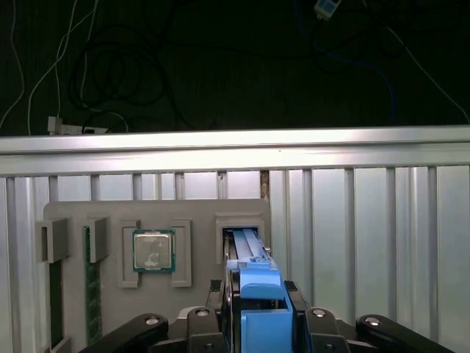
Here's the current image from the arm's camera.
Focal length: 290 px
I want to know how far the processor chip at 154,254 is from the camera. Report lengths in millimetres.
252 mm
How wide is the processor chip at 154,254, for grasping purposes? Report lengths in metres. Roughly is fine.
0.03 m
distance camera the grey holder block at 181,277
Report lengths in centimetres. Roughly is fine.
26 cm
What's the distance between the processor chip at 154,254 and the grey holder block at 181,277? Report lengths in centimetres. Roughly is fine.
3 cm
